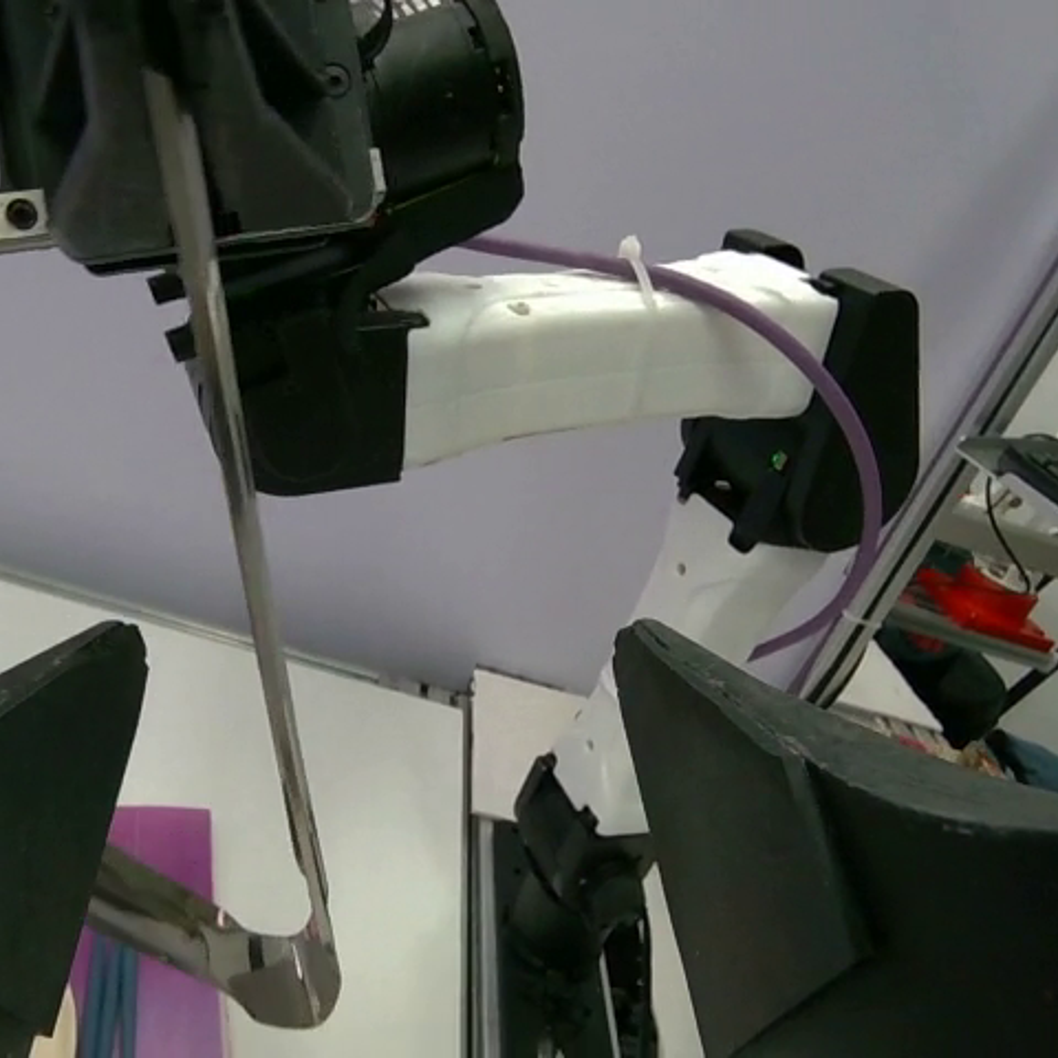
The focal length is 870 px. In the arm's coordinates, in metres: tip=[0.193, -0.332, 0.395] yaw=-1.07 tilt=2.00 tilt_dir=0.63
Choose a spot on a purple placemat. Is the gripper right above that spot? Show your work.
Purple placemat: at (177, 1008)
Going straight down, the gripper lands at: (284, 948)
Gap right in the picture ≈ -0.024 m
Gap up in the picture ≈ 0.181 m, ignoring height (the point only appears below the landing spot because of the viewpoint)
Picture right, in the arm's axes = (cos(yaw), sin(yaw)) = (cos(-1.07), sin(-1.07)) = (0.480, -0.877)
Picture up, in the arm's axes = (-sin(yaw), cos(yaw)) = (0.877, 0.480)
Move = gap right * picture right + gap up * picture up = -0.024 * (0.480, -0.877) + 0.181 * (0.877, 0.480) = (0.147, 0.108) m
New position = tip + move = (0.193, -0.332) + (0.147, 0.108) = (0.340, -0.224) m
Length of the move = sqrt(0.147^2 + 0.108^2) = 0.182 m
Lined up (within 0.02 m)? 0.182 >= 0.02, so no
